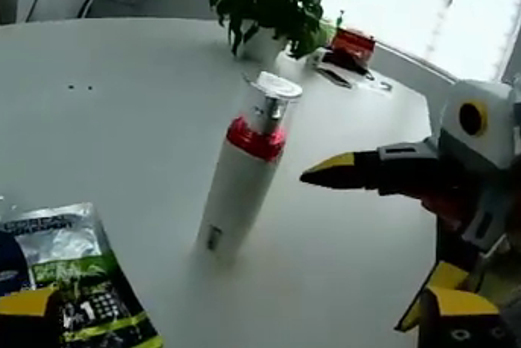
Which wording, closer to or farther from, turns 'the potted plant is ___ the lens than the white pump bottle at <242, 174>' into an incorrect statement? closer to
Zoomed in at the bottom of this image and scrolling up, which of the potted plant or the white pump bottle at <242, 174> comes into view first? the white pump bottle
